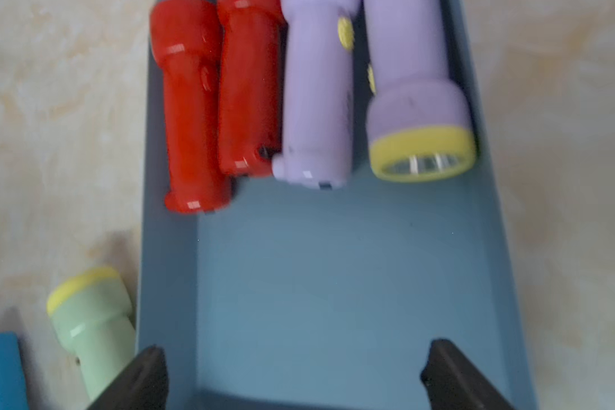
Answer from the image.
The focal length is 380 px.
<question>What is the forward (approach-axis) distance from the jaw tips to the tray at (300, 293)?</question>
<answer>About 9.5 cm.</answer>
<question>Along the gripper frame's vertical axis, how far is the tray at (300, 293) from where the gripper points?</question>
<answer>7.3 cm down.</answer>
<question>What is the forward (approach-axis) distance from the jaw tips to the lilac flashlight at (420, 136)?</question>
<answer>About 8.1 cm.</answer>
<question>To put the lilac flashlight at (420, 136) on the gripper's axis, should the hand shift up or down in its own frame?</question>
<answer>Up.</answer>
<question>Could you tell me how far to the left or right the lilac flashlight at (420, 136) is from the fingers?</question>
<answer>5.0 cm right.</answer>
